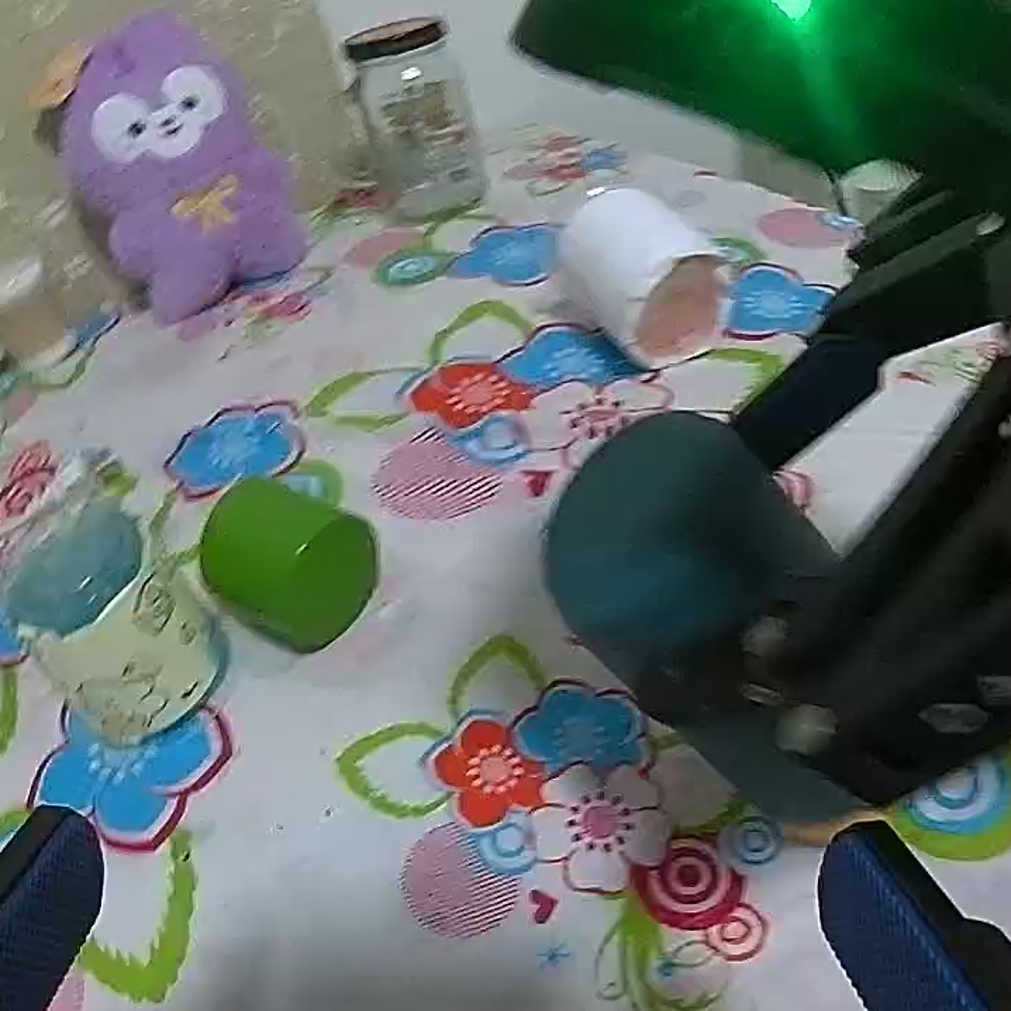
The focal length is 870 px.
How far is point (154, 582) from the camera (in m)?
0.283
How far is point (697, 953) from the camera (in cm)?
21.1
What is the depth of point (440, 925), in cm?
23.5
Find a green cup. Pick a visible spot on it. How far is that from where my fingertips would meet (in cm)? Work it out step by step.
Where the fingertips would meet: pixel (452, 792), depth: about 13.1 cm
Green cup: pixel (286, 558), depth: about 29.3 cm
Forward = object depth - fingertip depth = 29.3 - 13.1 = 16.2 cm
Right of the fingertips: about -5.7 cm
Down from the fingertips: about -3.7 cm
Straight-line distance = sqrt(forward^2 + right^2 + down^2) = sqrt(16.2^2 + (-5.7)^2 + (-3.7)^2) = 17.6 cm
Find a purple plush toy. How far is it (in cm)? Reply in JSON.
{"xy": [161, 145], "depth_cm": 51.1}
